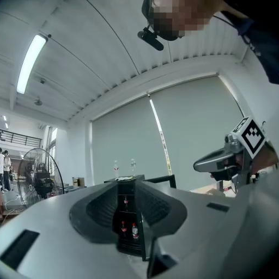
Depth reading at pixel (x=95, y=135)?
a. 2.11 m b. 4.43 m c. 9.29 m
a
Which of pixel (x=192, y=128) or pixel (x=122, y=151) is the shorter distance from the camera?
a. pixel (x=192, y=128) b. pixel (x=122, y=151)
a
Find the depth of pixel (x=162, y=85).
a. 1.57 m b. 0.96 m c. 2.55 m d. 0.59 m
a
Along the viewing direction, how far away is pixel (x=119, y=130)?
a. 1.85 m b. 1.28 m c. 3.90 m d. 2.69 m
a
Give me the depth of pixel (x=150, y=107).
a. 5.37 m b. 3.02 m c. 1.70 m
c
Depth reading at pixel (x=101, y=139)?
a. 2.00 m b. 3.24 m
a
